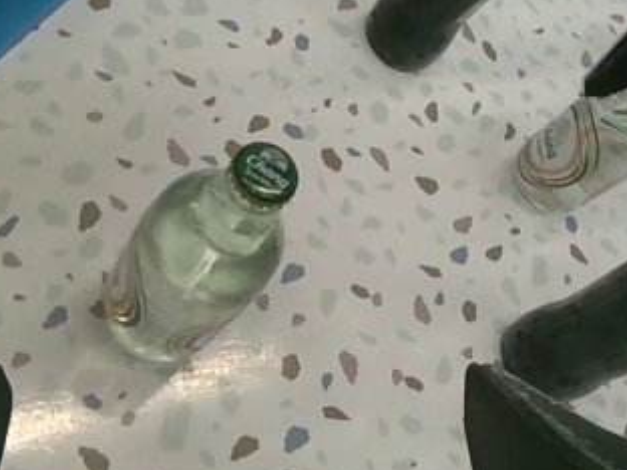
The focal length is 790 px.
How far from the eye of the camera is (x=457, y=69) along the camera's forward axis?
2.117 feet

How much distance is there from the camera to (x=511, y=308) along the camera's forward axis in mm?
559

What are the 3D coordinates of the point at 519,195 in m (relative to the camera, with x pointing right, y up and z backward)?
(0.158, 0.030, -0.612)

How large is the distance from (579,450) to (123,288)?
30.1 centimetres

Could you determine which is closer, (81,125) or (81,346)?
(81,346)

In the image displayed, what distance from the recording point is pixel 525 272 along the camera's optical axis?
0.58 meters

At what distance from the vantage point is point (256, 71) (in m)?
0.55

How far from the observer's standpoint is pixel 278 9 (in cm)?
58.4

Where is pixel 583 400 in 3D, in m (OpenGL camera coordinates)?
(0.188, -0.116, -0.552)

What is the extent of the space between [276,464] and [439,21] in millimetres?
331

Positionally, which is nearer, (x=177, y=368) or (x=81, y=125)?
(x=177, y=368)

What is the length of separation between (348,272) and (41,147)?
0.20 metres

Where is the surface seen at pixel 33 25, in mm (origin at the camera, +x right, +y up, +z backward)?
(-174, 130, -479)

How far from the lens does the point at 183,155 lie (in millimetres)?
492

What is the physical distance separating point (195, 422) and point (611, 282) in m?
0.25

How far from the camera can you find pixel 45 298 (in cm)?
41.4

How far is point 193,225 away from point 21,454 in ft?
0.51

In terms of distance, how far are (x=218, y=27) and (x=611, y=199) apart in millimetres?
354

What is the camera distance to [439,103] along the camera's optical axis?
61.7cm

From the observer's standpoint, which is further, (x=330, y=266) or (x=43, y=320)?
(x=330, y=266)

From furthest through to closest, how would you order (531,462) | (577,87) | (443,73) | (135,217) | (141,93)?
(577,87) → (443,73) → (141,93) → (135,217) → (531,462)

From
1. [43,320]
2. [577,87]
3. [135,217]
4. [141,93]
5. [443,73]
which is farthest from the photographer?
[577,87]

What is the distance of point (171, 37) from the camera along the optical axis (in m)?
0.53
